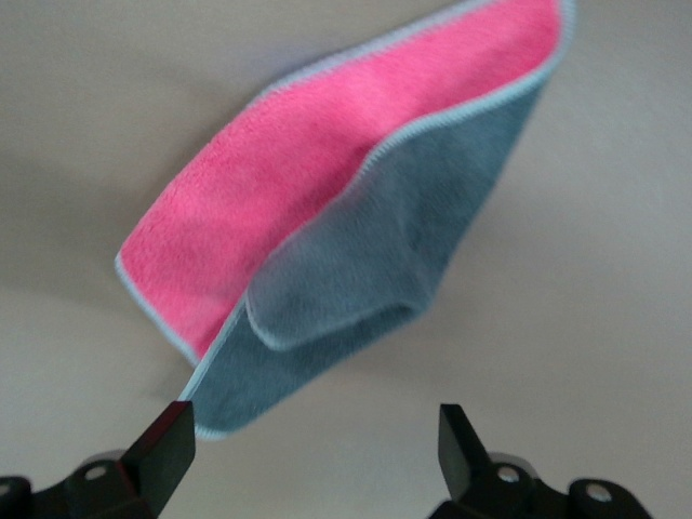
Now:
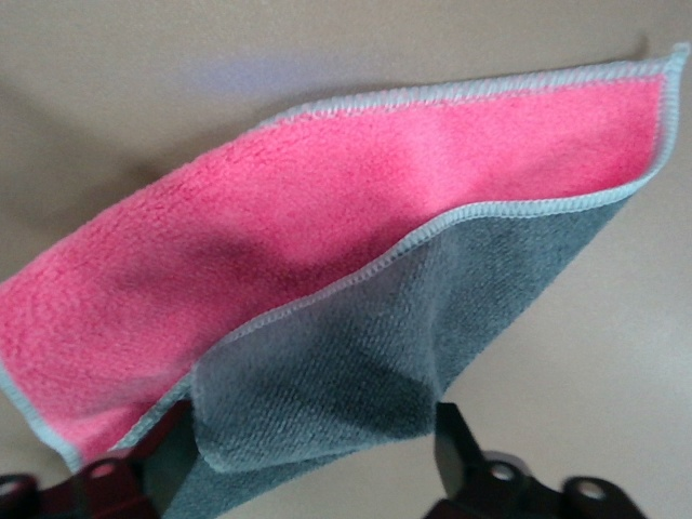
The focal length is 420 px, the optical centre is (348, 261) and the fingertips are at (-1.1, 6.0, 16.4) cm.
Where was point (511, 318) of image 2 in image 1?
[474, 205]
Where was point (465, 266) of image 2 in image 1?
[421, 172]
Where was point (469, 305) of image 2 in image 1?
[436, 201]
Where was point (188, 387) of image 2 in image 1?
[245, 296]
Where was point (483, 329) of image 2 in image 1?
[453, 219]
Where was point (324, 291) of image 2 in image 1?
[321, 212]
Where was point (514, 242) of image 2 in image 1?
[455, 144]
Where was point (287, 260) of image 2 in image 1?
[290, 195]
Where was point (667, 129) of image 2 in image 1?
[564, 19]
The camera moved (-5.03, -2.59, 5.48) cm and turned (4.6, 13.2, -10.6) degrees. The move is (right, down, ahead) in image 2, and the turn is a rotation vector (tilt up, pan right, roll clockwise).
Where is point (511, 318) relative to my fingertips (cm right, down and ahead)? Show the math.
Same point in image 1: (474, 205)
Lens distortion: small
With the camera's turn undone = (474, 205) rotated by (-4.6, -13.2, 10.6) degrees = (378, 255)
Shift in x = 378 - 511 = -133 px
Pixels from centre = 378 - 348 = 30 px
Depth = (focal length * move right - pixels from centre * move ahead) / shift = (420 * (-5.03) - 30 * 5.48) / (-133) = (-2112.6 - 164.4) / (-133) = -2277 / (-133) = 17.1 cm
Right of the camera = (x - centre x) * depth / focal length = (511 - 348) * 17.1 / 420 = 6.6 cm
Down from the camera = (y - centre y) * depth / focal length = (318 - 261) * 17.1 / 420 = 2.3 cm
Offset = (right, down, depth) - fingertips = (6.6, 2.3, 17.1) - (-1.1, 6.0, 16.4) = (7.7, -3.7, 0.7) cm
Would closing now pinch that exact spot? no
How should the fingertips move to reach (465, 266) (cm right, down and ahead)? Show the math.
Same point in image 1: (421, 172)
Lens distortion: small
With the camera's turn undone = (421, 172) rotated by (-4.6, -13.2, 10.6) degrees = (335, 213)
Shift in x = 335 - 465 = -130 px
Pixels from centre = 335 - 348 = -13 px
Depth = (focal length * move right - pixels from centre * move ahead) / shift = (420 * (-5.03) - (-13) * 5.48) / (-130) = (-2112.6 - (-71.24)) / (-130) = -2041.36 / (-130) = 15.7 cm
Right of the camera = (x - centre x) * depth / focal length = (465 - 348) * 15.7 / 420 = 4.4 cm
Down from the camera = (y - centre y) * depth / focal length = (266 - 261) * 15.7 / 420 = 0.2 cm
Offset = (right, down, depth) - fingertips = (4.4, 0.2, 15.7) - (-1.1, 6.0, 16.4) = (5.5, -5.8, -0.7) cm
Would closing now pinch that exact spot? no
